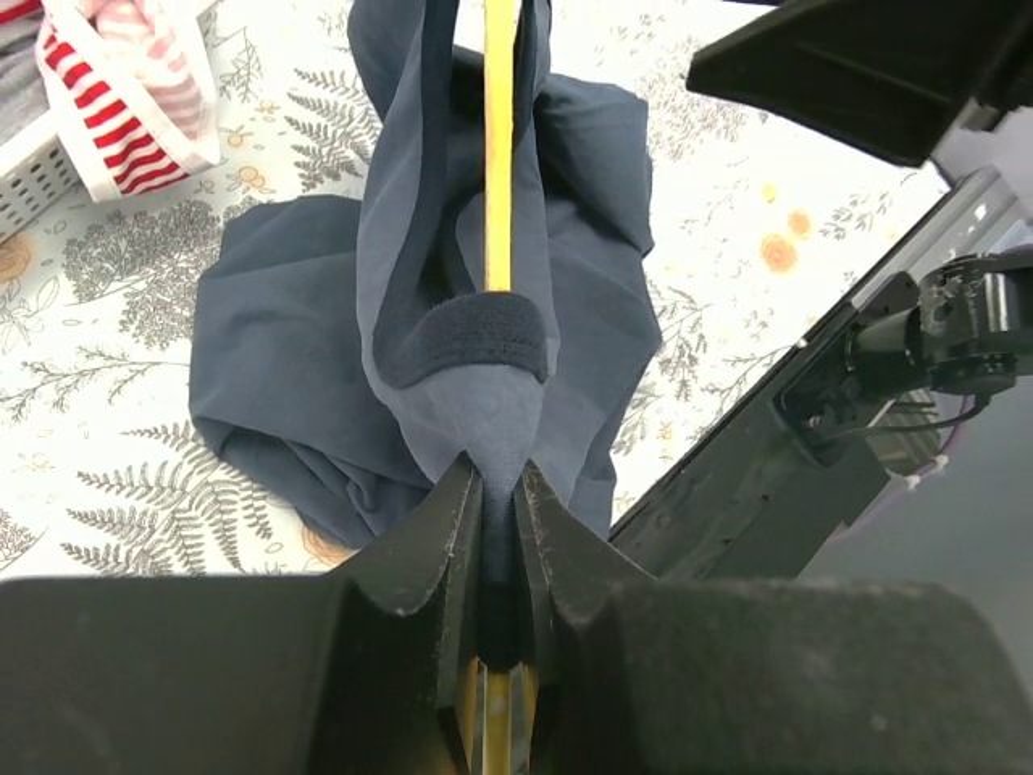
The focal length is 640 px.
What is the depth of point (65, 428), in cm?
33.8
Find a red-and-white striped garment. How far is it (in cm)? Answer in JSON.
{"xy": [126, 49], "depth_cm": 28.7}
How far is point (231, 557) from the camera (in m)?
0.35
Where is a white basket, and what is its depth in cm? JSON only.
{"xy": [37, 173], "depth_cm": 30.6}
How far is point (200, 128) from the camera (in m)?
0.32
